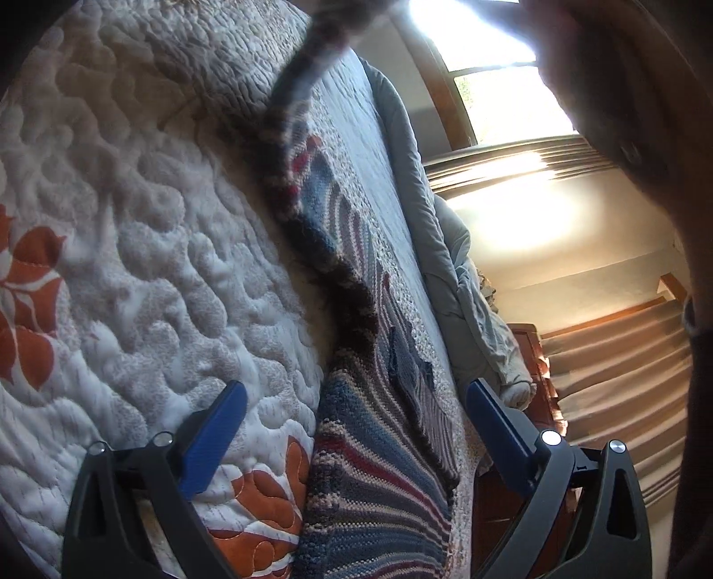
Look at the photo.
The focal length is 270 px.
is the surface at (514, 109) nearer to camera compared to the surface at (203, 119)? nope
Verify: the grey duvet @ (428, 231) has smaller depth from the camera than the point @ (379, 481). nope
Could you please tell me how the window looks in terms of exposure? The window is overexposed, with bright daylight washing it out to white.
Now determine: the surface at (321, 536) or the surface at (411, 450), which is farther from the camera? the surface at (411, 450)
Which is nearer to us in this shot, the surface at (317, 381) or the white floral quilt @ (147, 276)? the white floral quilt @ (147, 276)
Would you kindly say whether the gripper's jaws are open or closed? The gripper's jaws are open.
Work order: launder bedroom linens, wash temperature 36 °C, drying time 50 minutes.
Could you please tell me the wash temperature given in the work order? 36 °C
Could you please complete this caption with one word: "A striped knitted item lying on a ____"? Bed
